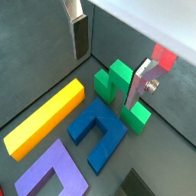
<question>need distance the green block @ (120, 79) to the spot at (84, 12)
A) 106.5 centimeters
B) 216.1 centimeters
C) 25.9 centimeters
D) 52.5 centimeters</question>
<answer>C</answer>
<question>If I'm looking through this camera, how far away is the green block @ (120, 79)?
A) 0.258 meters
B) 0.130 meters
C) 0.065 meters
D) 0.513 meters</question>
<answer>A</answer>
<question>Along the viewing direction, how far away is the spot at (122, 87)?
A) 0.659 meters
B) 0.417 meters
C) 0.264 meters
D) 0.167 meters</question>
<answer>C</answer>
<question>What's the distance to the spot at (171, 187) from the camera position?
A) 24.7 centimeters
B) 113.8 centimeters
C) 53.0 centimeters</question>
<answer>A</answer>
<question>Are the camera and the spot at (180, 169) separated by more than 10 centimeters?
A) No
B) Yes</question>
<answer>B</answer>
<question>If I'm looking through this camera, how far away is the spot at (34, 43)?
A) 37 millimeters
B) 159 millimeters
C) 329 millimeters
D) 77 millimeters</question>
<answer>C</answer>
